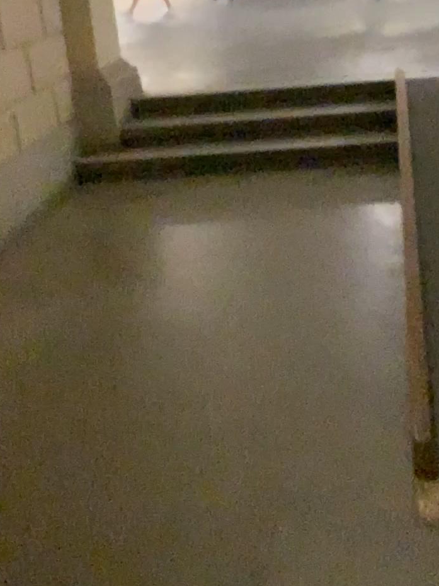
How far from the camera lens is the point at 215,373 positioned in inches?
139

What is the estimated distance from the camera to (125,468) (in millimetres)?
3018

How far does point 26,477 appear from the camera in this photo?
9.99ft

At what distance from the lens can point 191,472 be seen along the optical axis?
2943 mm

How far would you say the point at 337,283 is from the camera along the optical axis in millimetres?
4209

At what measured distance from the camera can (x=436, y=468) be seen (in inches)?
108

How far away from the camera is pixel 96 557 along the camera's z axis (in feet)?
8.60

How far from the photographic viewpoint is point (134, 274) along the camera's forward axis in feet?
15.1

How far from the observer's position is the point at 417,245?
3964mm
